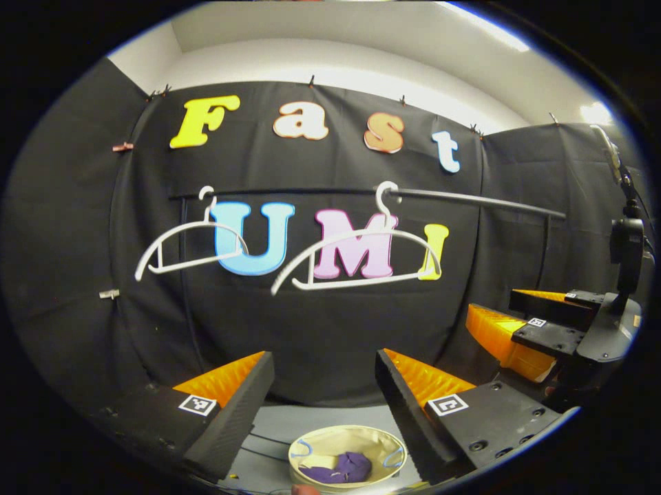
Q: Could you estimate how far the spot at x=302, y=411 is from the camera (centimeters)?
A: The depth is 94 cm.
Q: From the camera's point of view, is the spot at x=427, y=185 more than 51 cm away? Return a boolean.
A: True
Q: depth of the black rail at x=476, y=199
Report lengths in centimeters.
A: It's about 31 cm away.
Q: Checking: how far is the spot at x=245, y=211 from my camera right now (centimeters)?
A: Close to 80 cm.
